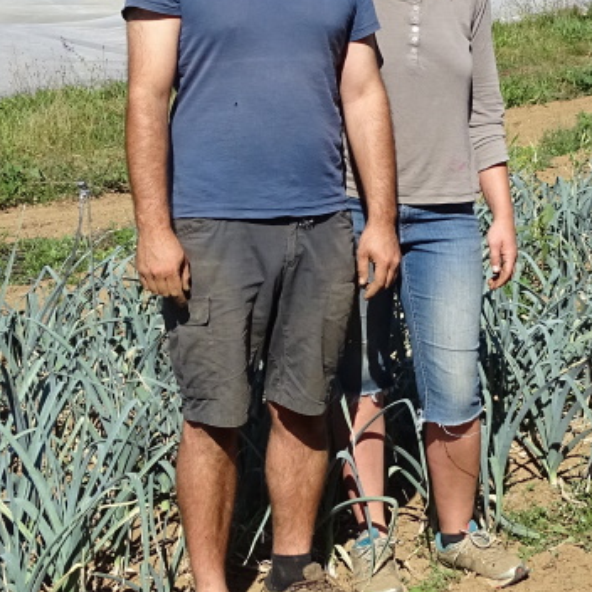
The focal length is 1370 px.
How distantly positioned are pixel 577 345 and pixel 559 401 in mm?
119

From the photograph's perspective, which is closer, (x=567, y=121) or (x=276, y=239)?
(x=276, y=239)

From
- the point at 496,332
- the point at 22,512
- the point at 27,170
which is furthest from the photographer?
the point at 27,170

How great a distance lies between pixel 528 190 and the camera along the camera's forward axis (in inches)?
146

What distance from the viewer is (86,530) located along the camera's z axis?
2.44 metres

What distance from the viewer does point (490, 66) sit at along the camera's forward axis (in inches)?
98.6

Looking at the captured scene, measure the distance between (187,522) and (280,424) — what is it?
223 millimetres

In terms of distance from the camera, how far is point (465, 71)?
2435 millimetres

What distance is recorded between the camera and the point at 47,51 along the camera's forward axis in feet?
24.3

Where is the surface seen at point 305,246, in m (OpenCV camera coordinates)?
(0.02, -0.08, 2.30)

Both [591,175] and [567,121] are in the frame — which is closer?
[591,175]

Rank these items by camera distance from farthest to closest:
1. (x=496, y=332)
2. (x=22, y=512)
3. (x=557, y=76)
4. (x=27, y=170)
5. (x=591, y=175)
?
1. (x=557, y=76)
2. (x=27, y=170)
3. (x=591, y=175)
4. (x=496, y=332)
5. (x=22, y=512)

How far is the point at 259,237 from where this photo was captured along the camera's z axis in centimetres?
227

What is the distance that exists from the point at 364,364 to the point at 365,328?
0.26 ft

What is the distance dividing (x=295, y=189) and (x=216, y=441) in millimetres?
445

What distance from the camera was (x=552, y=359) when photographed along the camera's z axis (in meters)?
2.72

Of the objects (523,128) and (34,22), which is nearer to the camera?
(523,128)

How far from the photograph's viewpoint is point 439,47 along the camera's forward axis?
2416 mm

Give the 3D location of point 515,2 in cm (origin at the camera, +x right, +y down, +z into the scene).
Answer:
(156, -208, 955)

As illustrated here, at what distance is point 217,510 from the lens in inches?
93.5

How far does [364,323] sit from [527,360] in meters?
0.54

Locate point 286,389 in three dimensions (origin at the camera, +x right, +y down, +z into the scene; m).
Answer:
(-0.01, 0.16, 2.37)

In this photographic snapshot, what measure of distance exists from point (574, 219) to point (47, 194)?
2806 millimetres
